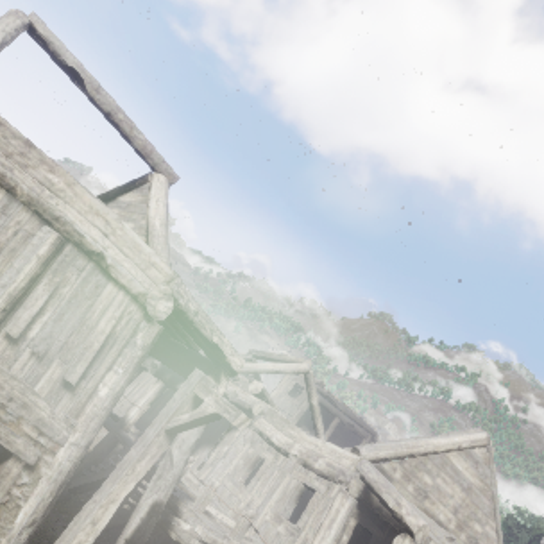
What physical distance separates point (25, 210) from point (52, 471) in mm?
4185

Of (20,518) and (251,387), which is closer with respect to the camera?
(20,518)

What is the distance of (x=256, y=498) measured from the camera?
628 inches

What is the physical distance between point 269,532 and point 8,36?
41.7ft

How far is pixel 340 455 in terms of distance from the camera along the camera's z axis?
49.4 ft

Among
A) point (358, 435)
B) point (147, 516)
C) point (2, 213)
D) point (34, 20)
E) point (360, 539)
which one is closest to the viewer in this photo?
point (2, 213)

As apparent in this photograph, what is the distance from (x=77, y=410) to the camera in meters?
9.88

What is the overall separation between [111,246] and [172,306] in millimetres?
1555

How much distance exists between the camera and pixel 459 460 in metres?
16.9

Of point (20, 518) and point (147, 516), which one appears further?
point (147, 516)

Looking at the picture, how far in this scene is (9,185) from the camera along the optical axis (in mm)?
8765

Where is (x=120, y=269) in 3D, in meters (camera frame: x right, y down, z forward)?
(-2.53, -0.09, 9.93)

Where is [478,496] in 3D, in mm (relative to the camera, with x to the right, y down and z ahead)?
(6270, 6687, 17483)

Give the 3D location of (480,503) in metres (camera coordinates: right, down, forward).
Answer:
(6.35, 6.93, 17.56)

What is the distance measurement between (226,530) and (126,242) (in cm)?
776

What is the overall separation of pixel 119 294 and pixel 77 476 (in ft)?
33.0

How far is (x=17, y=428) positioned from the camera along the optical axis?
9.36m

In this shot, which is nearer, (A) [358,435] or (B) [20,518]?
(B) [20,518]

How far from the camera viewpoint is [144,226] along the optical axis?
12952 millimetres

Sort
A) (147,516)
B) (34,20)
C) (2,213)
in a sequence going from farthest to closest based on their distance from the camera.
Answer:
(34,20)
(147,516)
(2,213)

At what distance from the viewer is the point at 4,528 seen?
9454 mm

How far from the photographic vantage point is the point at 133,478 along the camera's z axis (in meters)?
8.18

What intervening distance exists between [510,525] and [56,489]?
3483 cm
